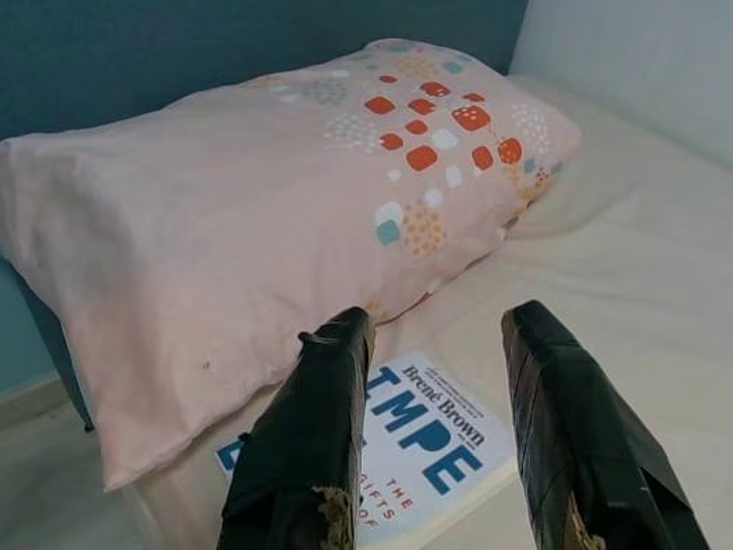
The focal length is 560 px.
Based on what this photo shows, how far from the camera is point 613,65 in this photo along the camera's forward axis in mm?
886

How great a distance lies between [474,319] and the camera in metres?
0.558

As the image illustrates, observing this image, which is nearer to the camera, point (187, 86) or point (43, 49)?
point (43, 49)

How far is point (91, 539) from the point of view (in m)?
0.833

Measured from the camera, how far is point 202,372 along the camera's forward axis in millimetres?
399

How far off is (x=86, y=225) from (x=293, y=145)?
18.4 centimetres

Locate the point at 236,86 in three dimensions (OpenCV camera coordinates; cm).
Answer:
(-13.8, -20.2, 59.6)

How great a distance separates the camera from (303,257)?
453 mm

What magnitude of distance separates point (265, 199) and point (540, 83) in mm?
691

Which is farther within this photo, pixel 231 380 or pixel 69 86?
pixel 69 86

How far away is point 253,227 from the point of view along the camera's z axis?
0.448 m

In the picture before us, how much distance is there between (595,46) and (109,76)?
2.409 ft

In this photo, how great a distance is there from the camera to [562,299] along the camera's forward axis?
58.6cm

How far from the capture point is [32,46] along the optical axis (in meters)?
0.525

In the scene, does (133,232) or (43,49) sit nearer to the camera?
(133,232)

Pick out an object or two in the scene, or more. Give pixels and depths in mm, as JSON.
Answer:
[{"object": "book", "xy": [421, 451], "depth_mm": 429}]

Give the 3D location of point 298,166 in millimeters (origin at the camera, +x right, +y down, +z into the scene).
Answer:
(-59, -95, 490)

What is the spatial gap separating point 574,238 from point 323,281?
1.155 feet
